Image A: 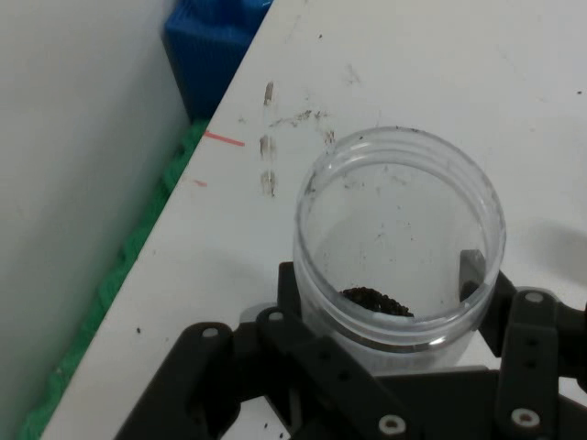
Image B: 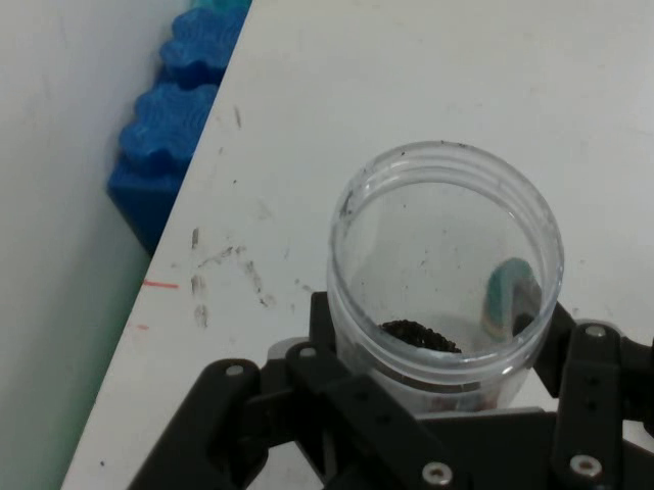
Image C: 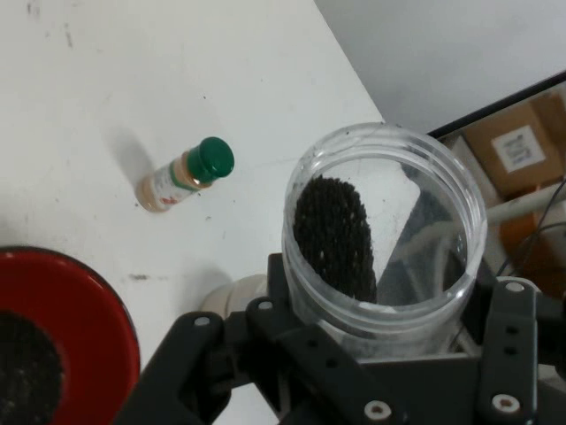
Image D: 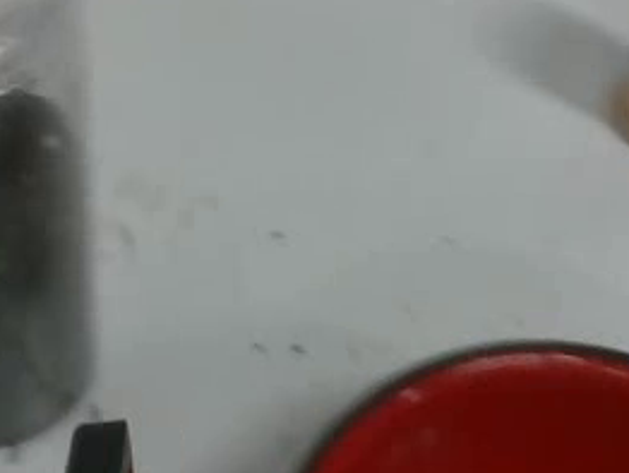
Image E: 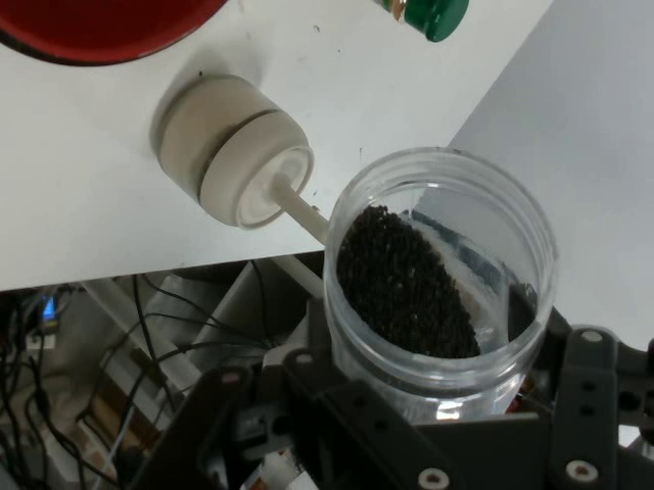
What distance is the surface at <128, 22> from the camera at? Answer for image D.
49.8 cm
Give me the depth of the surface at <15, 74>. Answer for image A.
41.5 cm
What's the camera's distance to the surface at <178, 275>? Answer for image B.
53.9 cm
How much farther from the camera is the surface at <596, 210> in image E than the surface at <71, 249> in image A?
46.9 cm
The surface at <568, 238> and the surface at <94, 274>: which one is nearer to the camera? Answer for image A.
the surface at <568, 238>
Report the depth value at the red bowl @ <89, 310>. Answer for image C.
38.3 cm
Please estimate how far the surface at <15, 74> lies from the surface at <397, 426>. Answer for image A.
41.7 cm
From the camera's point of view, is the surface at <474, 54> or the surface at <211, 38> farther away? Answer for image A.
the surface at <211, 38>
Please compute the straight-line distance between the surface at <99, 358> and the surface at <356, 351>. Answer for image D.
7.8 cm
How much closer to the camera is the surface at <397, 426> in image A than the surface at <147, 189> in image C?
39.7 cm
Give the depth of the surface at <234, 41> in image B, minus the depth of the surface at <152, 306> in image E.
-81.3 cm
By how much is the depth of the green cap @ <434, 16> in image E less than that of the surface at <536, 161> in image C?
102.2 cm
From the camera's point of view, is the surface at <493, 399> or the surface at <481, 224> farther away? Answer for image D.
the surface at <481, 224>
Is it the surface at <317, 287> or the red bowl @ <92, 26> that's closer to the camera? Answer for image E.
the red bowl @ <92, 26>
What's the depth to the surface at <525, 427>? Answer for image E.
11.5 cm
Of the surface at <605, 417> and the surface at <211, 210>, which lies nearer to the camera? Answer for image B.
the surface at <605, 417>
